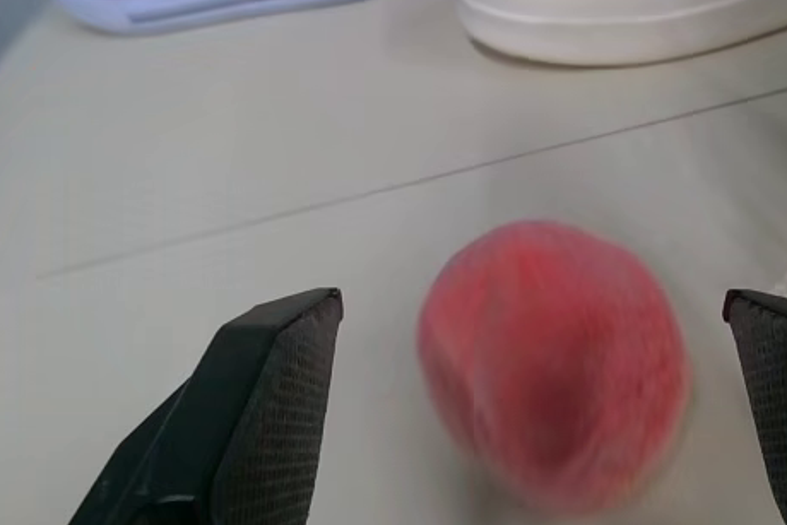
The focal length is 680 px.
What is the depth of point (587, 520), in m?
0.16
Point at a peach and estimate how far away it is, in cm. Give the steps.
Pixel: (553, 385)
Edges: (450, 262), (664, 454)
Span in the image = sqrt((664 - 450)^2 + (454 - 262)^2) = 288 px
Physical span ≈ 6.3 cm
Depth = focal length * physical span / span in the image = 680 * 6.3 / 288 = 14.9 cm
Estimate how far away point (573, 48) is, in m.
0.30
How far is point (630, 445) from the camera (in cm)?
14.4
